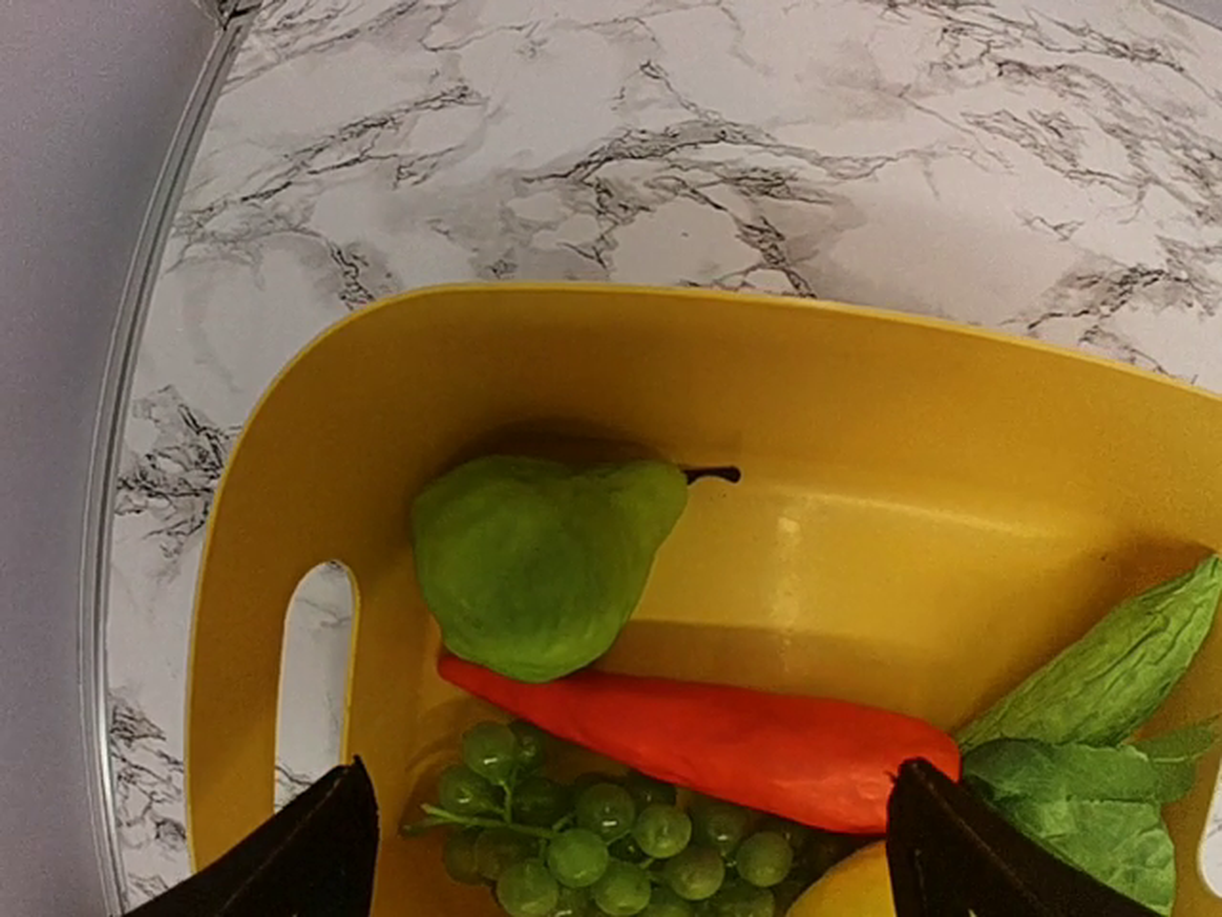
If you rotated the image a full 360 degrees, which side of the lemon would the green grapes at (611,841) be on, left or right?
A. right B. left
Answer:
B
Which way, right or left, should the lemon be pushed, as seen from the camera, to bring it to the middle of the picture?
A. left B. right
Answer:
A
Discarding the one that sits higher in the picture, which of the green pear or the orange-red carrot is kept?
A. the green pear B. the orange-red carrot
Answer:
B
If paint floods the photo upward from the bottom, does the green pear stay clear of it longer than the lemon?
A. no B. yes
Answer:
B
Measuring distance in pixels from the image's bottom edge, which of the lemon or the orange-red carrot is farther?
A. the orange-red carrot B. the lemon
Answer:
A
